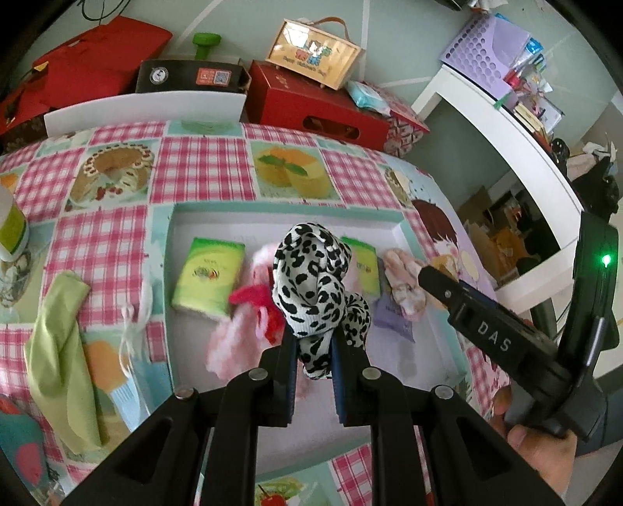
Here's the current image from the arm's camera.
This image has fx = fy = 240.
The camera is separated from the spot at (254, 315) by 6.7 inches.
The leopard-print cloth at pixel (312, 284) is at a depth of 4.2 inches.
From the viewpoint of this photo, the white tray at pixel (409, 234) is 12.2 inches away.
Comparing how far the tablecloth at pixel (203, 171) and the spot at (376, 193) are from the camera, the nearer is the tablecloth at pixel (203, 171).
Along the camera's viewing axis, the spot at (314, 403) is 7.0 inches out.
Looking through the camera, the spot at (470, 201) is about 53.8 inches away.
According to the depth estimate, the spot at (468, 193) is 52.7 inches from the camera.
